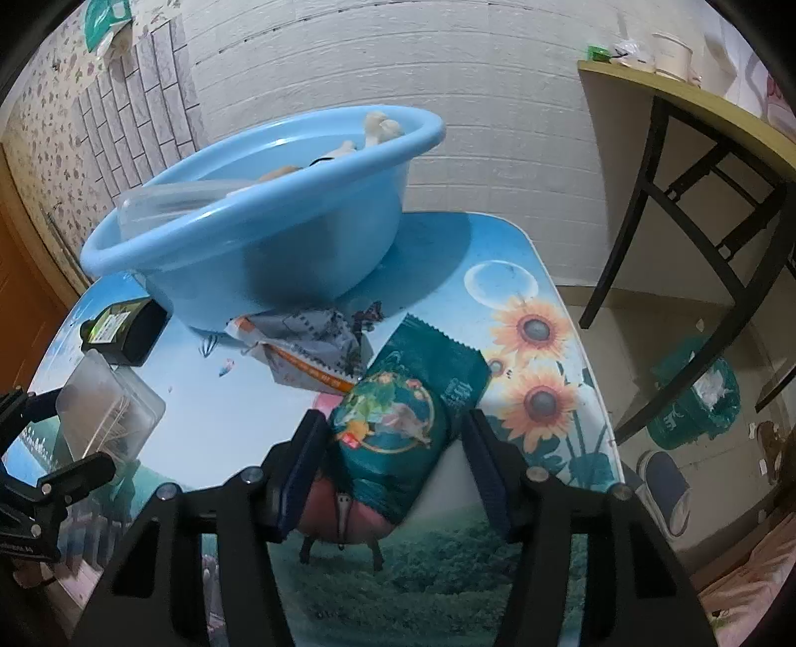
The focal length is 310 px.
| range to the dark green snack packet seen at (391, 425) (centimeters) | 12.0 |
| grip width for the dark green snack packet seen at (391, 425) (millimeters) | 46 |
